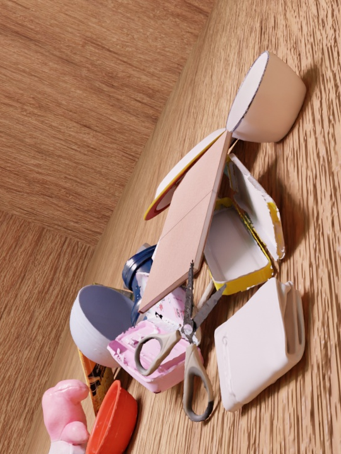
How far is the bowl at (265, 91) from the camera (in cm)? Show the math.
Edge pixels: (280, 59), (240, 140)
Real span parallel to the image plane ≈ 11.6 cm
Span in the image = √((280 - 240)² + (140 - 59)²) = 90 px
Focal length ≈ 580 px
Depth = focal length · real span / span in the image = 580 · 11.6 / 90 = 74.8 cm
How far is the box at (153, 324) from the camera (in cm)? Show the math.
Edge pixels: (110, 354), (184, 291)
Real span parallel to the image plane ≈ 12.4 cm
Span in the image = √((184 - 110)² + (354 - 291)²) = 97 px
Depth = focal length · real span / span in the image = 580 · 12.4 / 97 = 74.1 cm
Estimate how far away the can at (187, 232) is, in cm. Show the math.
Edge pixels: (202, 197), (183, 281)
Real span parallel to the image plane ≈ 13.2 cm
Span in the image = √((202 - 183)² + (281 - 197)²) = 86 px
Depth = focal length · real span / span in the image = 580 · 13.2 / 86 = 89.0 cm
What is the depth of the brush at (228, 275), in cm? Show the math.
Edge pixels: (218, 209), (198, 330)
Real span parallel to the image plane ≈ 15.8 cm
Span in the image = √((218 - 198)² + (330 - 209)²) = 123 px
Depth = focal length · real span / span in the image = 580 · 15.8 / 123 = 74.5 cm
